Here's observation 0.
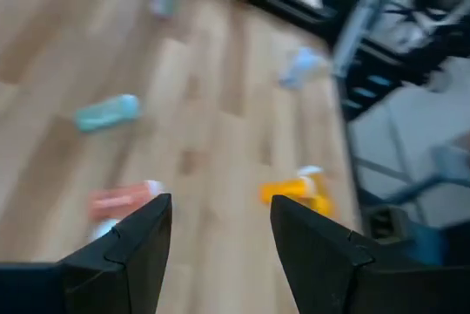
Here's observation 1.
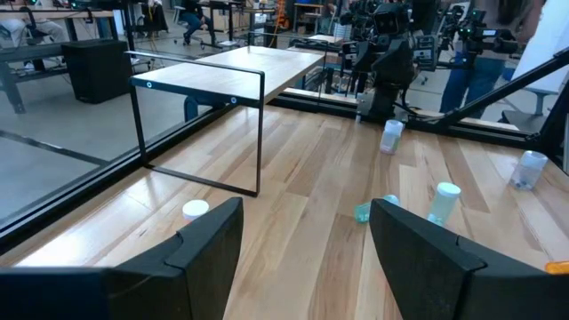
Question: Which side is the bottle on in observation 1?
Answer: Right.

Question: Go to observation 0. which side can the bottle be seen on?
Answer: Left.

